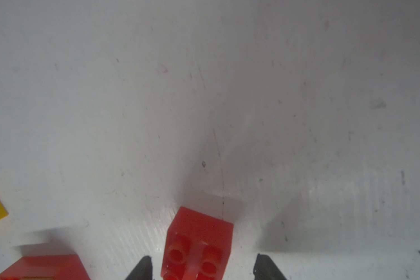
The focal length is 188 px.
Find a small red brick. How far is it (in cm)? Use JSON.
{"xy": [199, 250], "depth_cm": 8.8}
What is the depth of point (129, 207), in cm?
11.2
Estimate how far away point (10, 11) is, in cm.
9.0
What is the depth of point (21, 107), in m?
0.106
